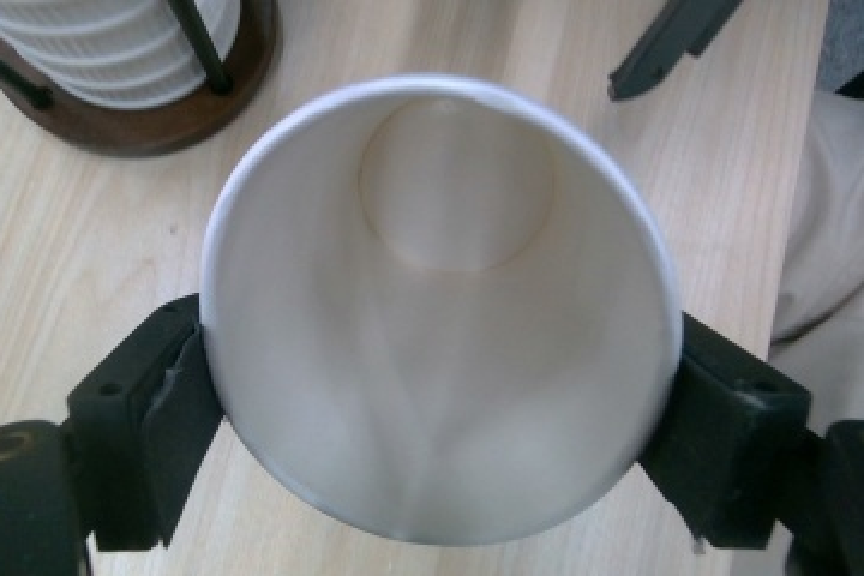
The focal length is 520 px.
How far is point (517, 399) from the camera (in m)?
0.10
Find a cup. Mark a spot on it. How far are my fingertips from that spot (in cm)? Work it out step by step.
Where the fingertips would meet: at (405, 322), depth ~ 11.4 cm
Cup: at (442, 313), depth ~ 14.2 cm
Forward = object depth - fingertip depth = 14.2 - 11.4 = 2.8 cm
Right of the fingertips ~ 1.3 cm
Down from the fingertips ~ -0.1 cm
Straight-line distance = sqrt(forward**2 + right**2 + down**2) = sqrt(2.8**2 + 1.3**2 + (-0.1)**2) = 3.1 cm
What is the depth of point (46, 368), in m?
0.19
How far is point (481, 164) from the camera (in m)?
0.15
